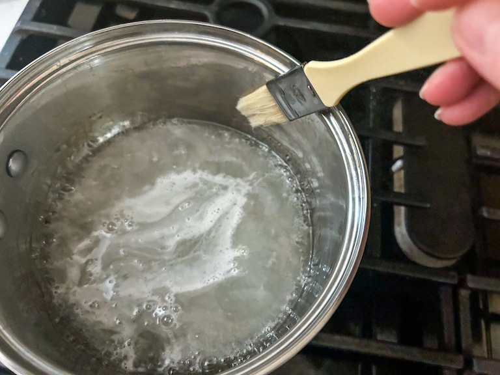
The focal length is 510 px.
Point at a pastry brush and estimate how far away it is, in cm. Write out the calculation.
Location: (351, 71)
Opposite edges: (244, 114), (449, 30)
Size in the image = √((449 - 244)² + (114 - 30)²) = 222 px
Actual size ≈ 13.0 cm
Depth = focal length × actual size / size in the image = 510 × 13.0 / 222 = 29.9 cm
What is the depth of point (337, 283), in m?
0.31
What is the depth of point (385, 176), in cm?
39.3
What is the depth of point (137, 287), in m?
0.38
